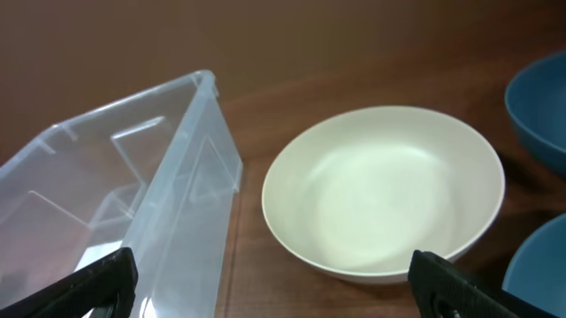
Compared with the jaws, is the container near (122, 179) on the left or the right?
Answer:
Left
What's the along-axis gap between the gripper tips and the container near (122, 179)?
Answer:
Approx. 0.328 m
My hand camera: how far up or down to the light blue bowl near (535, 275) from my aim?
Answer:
0.063 m down
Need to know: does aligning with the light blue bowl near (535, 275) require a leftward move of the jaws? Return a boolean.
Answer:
False
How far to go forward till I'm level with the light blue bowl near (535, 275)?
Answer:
Approx. 0.054 m
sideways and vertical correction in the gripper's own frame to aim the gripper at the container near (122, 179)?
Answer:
0.255 m left, 0.150 m down
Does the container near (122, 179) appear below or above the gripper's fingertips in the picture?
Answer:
Above
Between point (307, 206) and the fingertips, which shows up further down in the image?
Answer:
The fingertips
